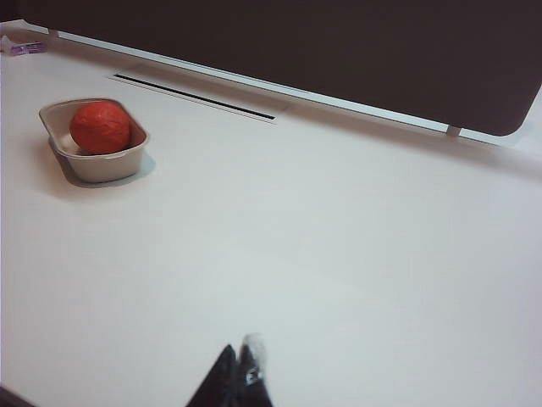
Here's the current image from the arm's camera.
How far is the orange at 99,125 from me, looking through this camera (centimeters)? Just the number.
51.1

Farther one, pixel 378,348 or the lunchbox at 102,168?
lunchbox at 102,168

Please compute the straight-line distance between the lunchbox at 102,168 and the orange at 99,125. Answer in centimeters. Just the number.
6.7

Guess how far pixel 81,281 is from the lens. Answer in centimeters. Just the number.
37.0

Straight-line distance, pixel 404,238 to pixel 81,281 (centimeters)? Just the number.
36.0

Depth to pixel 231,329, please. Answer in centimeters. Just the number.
34.4

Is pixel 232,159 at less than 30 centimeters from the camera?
no

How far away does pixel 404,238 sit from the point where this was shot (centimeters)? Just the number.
47.5

